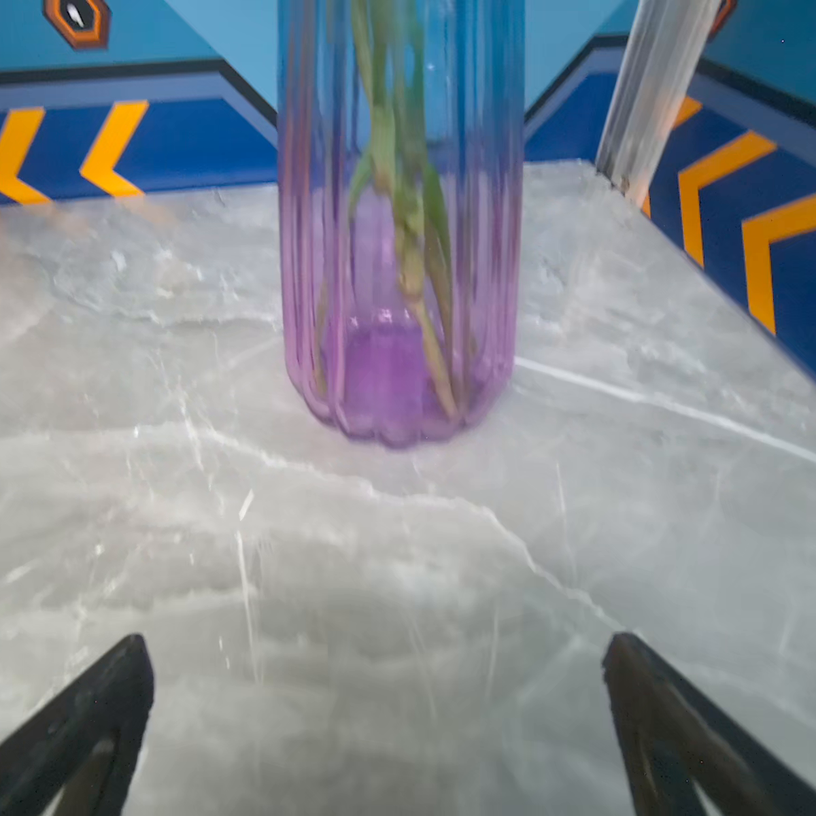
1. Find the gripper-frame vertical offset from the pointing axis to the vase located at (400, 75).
Up by 10.4 cm.
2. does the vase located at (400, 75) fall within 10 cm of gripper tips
No.
